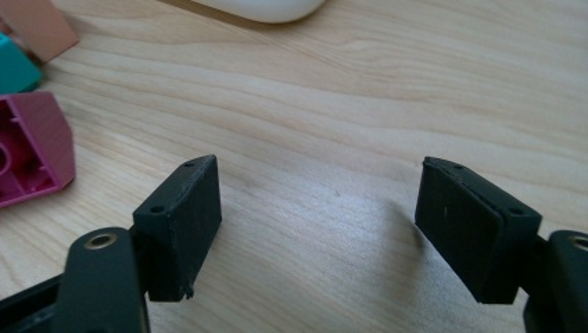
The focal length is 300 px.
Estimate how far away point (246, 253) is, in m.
0.100
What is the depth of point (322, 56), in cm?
14.6
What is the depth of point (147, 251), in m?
0.062
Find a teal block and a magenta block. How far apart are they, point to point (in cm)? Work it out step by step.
Teal block: pixel (15, 65), depth ≈ 11.8 cm
Magenta block: pixel (31, 147), depth ≈ 10.0 cm
Gap in the image plane ≈ 4.0 cm
Depth gap = 11.8 − 10.0 = 1.8 cm
Straight-line distance = √(gap in the image plane² + depth gap²) = √(4.0² + 1.8²) = 4.4 cm
